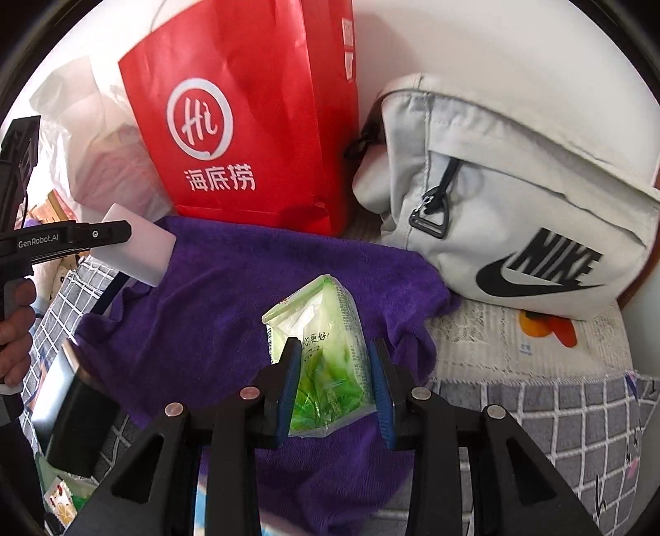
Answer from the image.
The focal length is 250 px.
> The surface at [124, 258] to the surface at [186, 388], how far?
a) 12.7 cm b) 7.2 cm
a
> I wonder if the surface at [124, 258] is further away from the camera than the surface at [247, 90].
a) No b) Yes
b
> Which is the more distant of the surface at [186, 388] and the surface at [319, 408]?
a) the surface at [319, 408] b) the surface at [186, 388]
b
